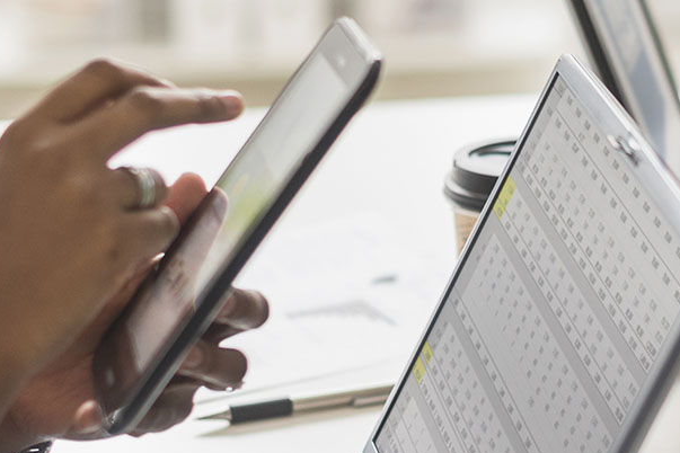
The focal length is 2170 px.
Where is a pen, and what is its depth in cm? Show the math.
Position in the image: (301, 403)
Edges: (197, 416), (391, 389)
Size in pixels = sqrt((391 - 197)**2 + (416 - 389)**2) = 196 px
Actual size ~ 11.5 cm
Distance = focal length * actual size / size in pixels = 2170 * 11.5 / 196 = 127.3 cm
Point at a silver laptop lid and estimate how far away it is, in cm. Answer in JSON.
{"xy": [540, 381], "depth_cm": 98.6}
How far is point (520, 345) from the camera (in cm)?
101.6
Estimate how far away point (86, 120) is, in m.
1.05
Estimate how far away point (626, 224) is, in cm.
95.5
